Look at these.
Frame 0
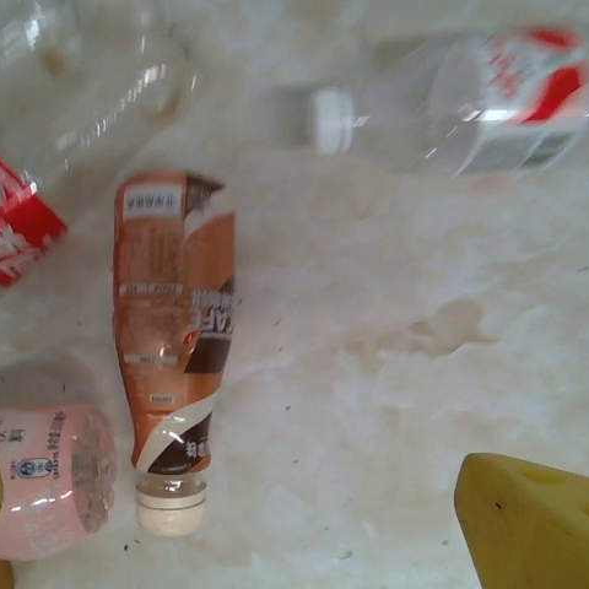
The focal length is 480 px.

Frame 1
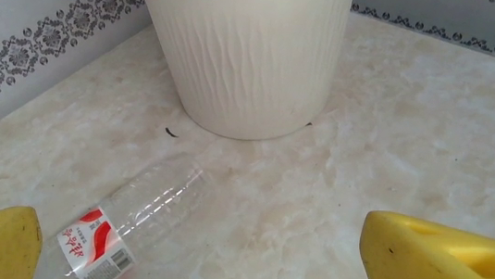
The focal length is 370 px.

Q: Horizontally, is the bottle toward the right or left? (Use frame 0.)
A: right
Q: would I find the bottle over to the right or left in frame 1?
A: left
